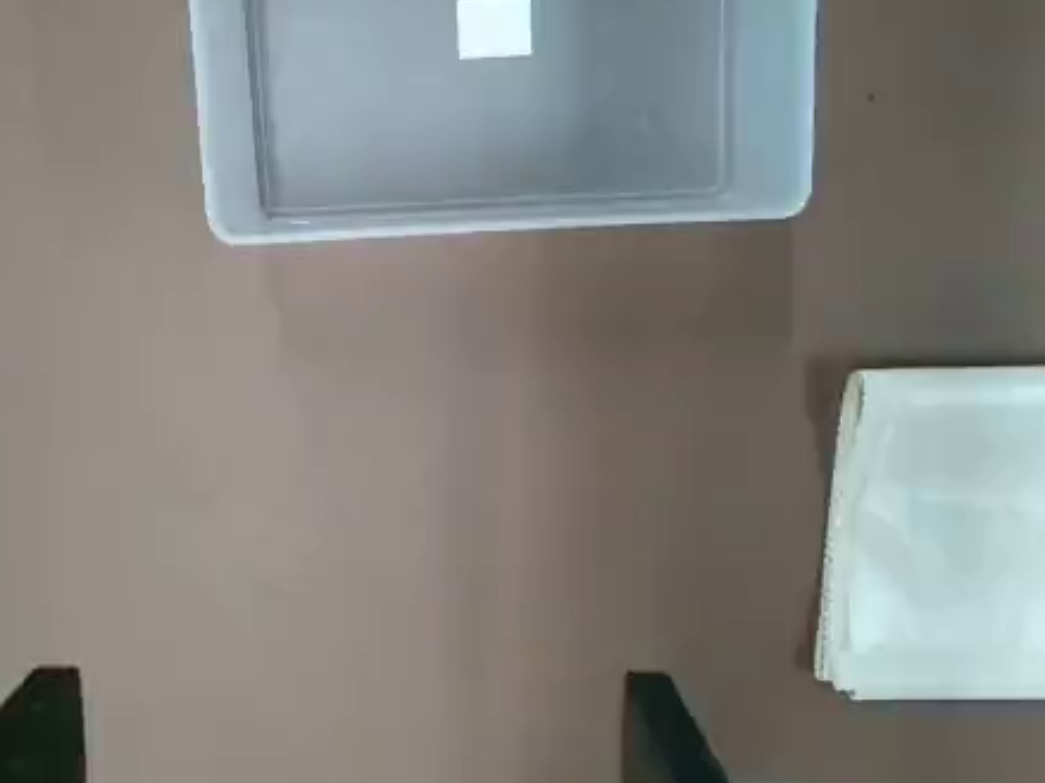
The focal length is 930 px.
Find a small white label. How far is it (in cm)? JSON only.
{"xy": [491, 22], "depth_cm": 56.9}
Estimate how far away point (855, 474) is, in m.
0.606
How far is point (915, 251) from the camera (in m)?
0.587
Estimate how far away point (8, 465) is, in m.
0.621
